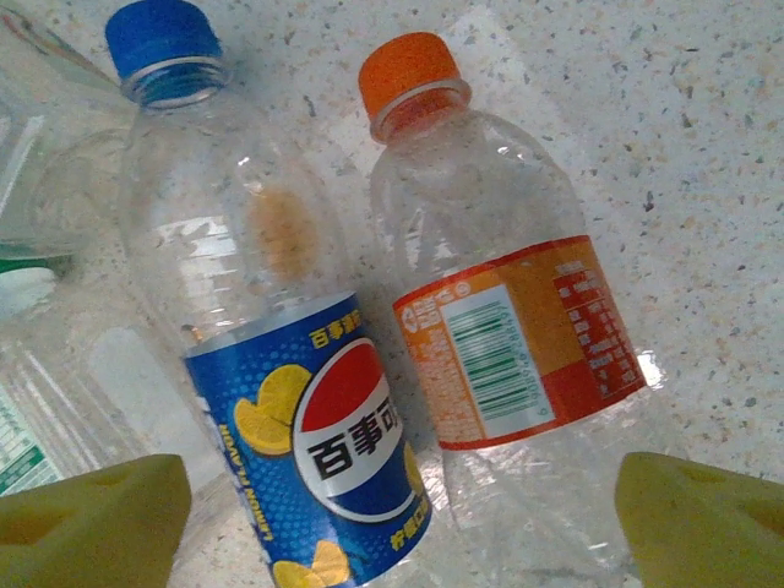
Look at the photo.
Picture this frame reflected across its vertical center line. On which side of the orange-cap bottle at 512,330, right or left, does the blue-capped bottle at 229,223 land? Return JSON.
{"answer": "right"}

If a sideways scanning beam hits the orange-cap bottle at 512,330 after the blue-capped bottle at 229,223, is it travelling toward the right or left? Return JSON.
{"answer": "right"}

